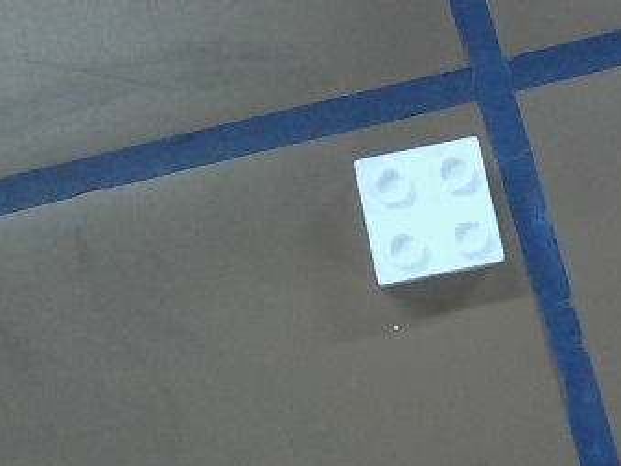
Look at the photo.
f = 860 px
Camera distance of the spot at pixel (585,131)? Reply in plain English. About 22.6 cm.
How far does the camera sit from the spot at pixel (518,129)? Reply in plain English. Depth: 22.7 cm.
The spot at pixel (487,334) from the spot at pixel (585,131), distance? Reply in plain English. Straight line: 6.0 cm.
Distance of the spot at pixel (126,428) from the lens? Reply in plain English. Somewhere near 22.8 cm.
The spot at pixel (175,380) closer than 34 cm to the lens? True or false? True
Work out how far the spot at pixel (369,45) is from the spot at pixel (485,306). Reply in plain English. It's about 7.8 cm.
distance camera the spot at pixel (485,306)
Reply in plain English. Approximately 22.3 cm.
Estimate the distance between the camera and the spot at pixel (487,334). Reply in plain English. 22.2 cm from the camera.
